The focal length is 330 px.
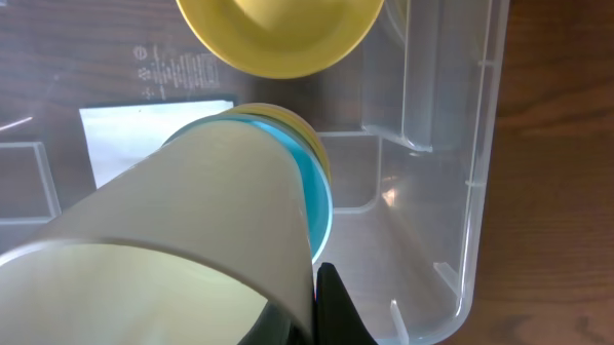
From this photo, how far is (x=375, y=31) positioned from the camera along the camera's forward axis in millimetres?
249

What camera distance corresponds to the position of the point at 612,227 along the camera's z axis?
0.30 meters

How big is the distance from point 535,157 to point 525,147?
0.046ft

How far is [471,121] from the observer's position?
0.27 meters

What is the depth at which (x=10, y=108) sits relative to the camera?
0.26 metres

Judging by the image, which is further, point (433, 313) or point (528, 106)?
point (528, 106)

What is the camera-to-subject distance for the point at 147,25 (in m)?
0.24

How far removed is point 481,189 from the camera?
0.943ft

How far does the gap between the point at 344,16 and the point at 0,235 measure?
34.3cm

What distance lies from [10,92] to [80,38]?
74 millimetres

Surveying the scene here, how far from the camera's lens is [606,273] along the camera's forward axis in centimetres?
31.5

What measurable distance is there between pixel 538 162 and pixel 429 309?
0.618 ft

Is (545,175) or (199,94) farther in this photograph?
(545,175)

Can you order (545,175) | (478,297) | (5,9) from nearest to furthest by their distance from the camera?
(5,9), (545,175), (478,297)

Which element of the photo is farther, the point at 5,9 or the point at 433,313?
the point at 5,9

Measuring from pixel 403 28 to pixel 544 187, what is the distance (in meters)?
0.19

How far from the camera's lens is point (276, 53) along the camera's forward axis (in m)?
0.22

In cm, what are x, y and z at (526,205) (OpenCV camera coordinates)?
(19.4, 3.0, 29.3)

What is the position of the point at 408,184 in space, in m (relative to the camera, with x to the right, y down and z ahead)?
(0.087, 0.010, 0.286)

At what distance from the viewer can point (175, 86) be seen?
10.11 inches

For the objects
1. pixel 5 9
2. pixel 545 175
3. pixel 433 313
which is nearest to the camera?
pixel 433 313

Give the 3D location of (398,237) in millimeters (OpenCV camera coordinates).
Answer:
(83, 59, 300)

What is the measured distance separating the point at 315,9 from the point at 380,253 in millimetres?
210
